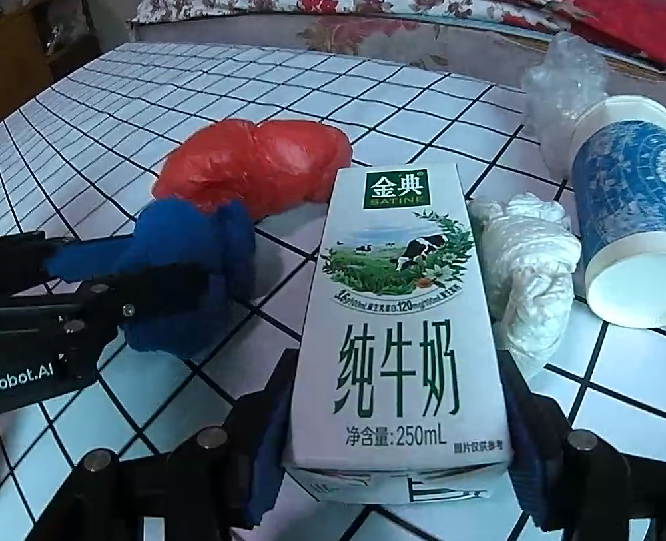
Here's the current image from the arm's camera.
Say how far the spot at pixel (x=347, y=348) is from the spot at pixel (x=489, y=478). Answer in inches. Around 2.0 inches.
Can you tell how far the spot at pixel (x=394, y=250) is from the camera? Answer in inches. Around 5.2 inches.
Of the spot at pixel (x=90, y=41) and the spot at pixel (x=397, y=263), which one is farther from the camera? The spot at pixel (x=90, y=41).
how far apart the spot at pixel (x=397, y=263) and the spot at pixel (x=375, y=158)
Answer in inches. Around 5.6 inches.
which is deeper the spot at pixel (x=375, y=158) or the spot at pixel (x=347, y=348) The spot at pixel (x=375, y=158).
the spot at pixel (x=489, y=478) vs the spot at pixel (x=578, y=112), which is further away The spot at pixel (x=578, y=112).
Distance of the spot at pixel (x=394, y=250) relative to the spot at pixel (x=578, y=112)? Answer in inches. Around 5.8 inches.
